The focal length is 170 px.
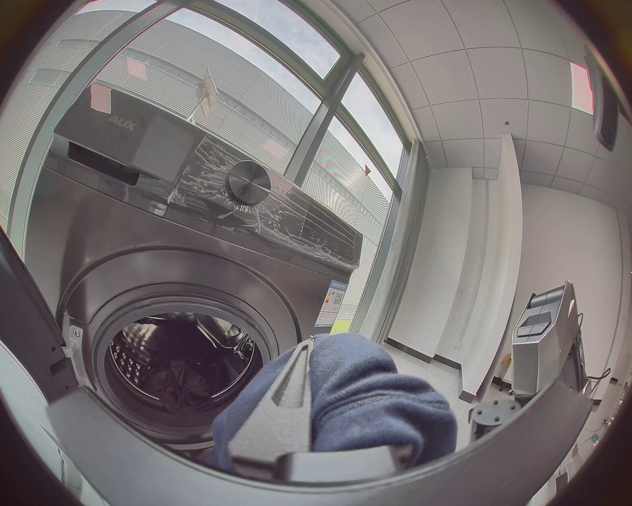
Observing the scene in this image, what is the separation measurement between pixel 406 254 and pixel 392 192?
0.82m

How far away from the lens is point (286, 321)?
0.30 meters

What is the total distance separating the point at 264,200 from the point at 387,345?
255.4cm

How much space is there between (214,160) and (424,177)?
9.568 ft

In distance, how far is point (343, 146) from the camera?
4.377ft

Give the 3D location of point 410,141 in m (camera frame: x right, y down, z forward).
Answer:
(1.410, -1.641, 2.045)

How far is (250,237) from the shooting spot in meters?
0.23

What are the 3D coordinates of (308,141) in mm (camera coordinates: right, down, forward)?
(-48, -740, 1020)

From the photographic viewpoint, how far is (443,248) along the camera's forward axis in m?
2.04

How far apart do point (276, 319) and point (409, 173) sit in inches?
94.40

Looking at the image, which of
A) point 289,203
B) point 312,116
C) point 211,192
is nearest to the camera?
point 211,192

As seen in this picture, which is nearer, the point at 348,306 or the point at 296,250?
the point at 296,250

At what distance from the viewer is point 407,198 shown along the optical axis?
6.188ft

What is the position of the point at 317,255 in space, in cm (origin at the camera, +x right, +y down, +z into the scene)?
(0.4, 0.5, 30.7)

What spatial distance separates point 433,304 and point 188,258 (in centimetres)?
257.0

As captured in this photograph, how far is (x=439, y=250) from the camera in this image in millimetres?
2067

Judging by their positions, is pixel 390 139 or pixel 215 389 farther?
pixel 390 139

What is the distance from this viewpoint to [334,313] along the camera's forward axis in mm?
383

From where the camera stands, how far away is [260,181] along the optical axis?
0.701ft

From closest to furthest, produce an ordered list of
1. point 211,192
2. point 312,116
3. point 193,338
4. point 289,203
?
point 211,192
point 289,203
point 193,338
point 312,116

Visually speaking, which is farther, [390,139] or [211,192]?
[390,139]

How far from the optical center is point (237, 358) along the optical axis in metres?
0.49

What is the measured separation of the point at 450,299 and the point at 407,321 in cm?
66.0
